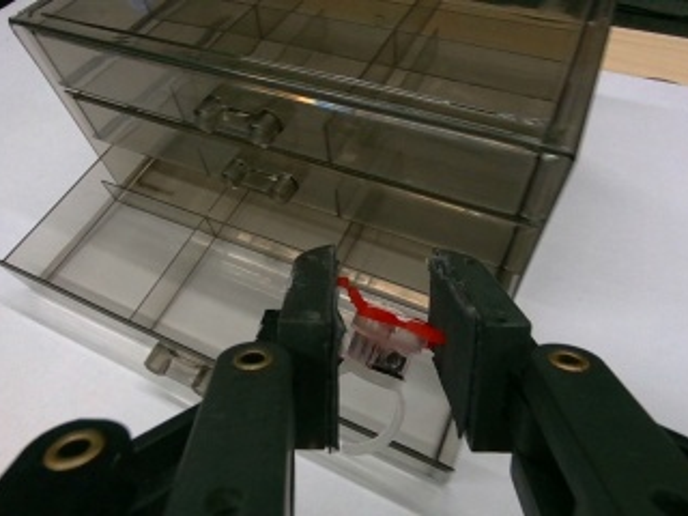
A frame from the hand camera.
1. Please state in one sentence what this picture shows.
A black two-fingered gripper is positioned around a small red and clear item in front of a smoky transparent storage unit whose bottom drawer is pulled open.
2. how far away is the surface at (357, 130) from the camera in this shot
Tell me briefly.
15.8cm, roughly.
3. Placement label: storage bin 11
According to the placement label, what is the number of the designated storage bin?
The designated storage bin is number 11.
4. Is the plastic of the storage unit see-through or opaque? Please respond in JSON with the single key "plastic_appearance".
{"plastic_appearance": "see-through"}
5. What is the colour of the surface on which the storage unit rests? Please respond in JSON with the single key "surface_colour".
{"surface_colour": "white"}
6. is the open drawer seen at (158, 252) further away than 10cm from cam
(yes/no)
Yes.
7. Check whether the distance from the camera to the surface at (467, 474) exceeds 35cm. (yes/no)
No.
